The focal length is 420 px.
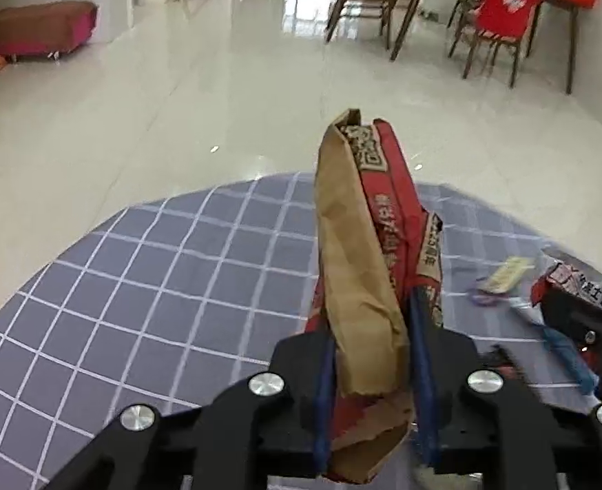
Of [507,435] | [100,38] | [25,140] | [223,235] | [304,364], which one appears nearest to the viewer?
[507,435]

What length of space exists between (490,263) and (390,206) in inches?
9.25

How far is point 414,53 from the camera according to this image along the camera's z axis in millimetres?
2759

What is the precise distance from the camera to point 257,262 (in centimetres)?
31.1

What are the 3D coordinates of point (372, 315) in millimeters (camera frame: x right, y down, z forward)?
(17, 18, 103)

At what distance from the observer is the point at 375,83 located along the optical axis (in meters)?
2.298

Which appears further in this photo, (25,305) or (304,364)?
(25,305)

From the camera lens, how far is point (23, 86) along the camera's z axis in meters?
2.081

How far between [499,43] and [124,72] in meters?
2.420

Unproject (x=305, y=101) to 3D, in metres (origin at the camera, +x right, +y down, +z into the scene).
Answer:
(0.011, -0.714, 2.045)

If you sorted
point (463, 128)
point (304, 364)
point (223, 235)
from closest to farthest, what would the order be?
point (304, 364)
point (223, 235)
point (463, 128)

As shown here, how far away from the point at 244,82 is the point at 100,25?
1331mm

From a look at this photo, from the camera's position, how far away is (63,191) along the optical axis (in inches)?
56.69

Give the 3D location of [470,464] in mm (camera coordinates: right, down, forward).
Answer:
(28, 41, 65)

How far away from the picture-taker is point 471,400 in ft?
0.235

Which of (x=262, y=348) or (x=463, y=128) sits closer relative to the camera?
(x=262, y=348)

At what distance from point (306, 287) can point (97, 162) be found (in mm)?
1580

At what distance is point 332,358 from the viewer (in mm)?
96

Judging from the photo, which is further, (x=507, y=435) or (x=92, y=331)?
(x=92, y=331)

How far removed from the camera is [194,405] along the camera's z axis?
22.8 cm

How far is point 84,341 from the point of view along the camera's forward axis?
249mm

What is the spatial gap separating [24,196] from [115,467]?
172.6 cm

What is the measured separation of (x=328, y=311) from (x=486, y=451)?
0.177 ft
